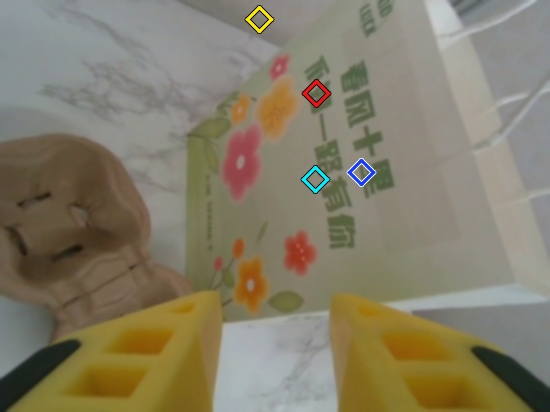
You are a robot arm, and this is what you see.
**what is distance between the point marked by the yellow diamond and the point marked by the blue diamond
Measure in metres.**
0.45

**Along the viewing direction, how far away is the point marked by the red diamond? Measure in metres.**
0.23

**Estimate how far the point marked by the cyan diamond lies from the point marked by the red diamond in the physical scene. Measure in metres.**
0.06

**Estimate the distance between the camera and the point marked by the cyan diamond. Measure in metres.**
0.22

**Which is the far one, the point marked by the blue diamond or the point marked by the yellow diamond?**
point marked by the yellow diamond

